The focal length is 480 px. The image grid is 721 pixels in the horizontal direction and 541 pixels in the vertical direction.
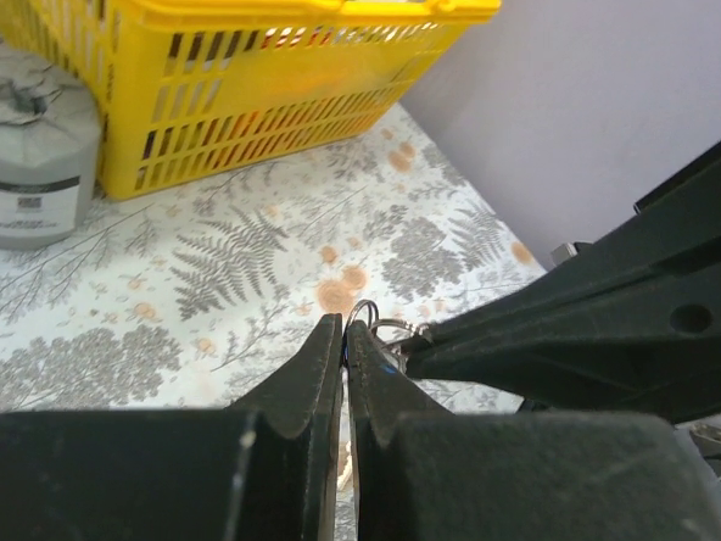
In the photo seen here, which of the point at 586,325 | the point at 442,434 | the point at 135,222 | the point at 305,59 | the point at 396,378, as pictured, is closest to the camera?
the point at 442,434

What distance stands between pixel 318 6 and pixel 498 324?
27.5cm

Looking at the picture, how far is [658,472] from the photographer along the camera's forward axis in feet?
0.103

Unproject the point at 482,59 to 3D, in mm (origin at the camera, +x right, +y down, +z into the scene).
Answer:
(185, -320, 724)

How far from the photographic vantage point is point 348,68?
469 millimetres

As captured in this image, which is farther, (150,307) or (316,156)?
(316,156)

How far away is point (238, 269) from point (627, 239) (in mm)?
385

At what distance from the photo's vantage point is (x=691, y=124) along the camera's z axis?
61.4 cm

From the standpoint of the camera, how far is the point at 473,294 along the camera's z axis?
2.103 ft

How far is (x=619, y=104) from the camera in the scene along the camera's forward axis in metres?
0.649

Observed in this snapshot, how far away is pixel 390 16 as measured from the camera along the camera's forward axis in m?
0.403

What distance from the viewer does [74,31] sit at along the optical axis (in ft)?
1.065

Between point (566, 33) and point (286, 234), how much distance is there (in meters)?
0.474

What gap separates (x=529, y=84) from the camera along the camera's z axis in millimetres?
702

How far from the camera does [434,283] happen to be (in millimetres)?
611

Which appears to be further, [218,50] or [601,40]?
[601,40]

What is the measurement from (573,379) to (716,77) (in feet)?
1.974

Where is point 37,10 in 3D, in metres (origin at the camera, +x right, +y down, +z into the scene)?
(-0.246, -0.197, 0.352)

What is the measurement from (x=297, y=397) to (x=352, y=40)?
40.7 cm

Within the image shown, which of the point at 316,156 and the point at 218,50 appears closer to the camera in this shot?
the point at 218,50

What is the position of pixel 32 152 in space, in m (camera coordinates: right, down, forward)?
(-0.214, -0.077, 0.303)

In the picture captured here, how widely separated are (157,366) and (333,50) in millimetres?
308

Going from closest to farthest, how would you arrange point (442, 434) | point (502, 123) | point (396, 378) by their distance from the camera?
point (442, 434) → point (396, 378) → point (502, 123)
